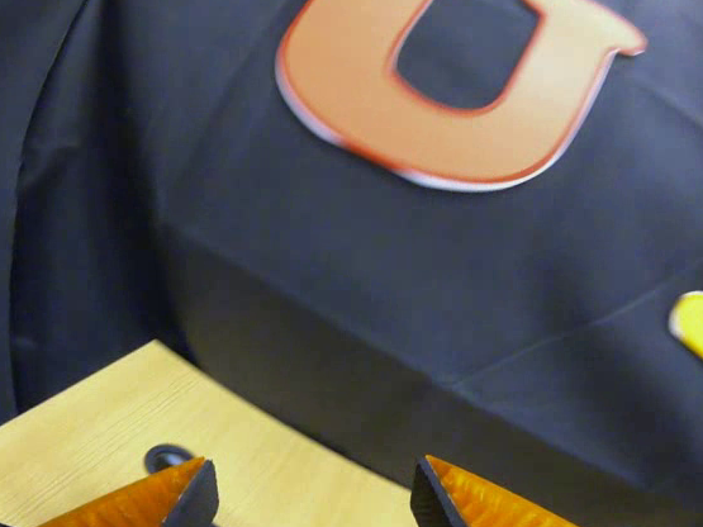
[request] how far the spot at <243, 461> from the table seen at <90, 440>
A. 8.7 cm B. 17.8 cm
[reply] B
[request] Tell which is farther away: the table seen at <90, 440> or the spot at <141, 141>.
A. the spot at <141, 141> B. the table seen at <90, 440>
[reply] A
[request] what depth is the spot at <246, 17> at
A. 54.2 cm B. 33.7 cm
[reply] B
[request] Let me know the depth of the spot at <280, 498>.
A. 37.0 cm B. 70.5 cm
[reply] A
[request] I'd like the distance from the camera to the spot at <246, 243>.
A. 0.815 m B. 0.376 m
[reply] B
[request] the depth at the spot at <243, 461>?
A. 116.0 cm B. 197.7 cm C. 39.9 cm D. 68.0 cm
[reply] C
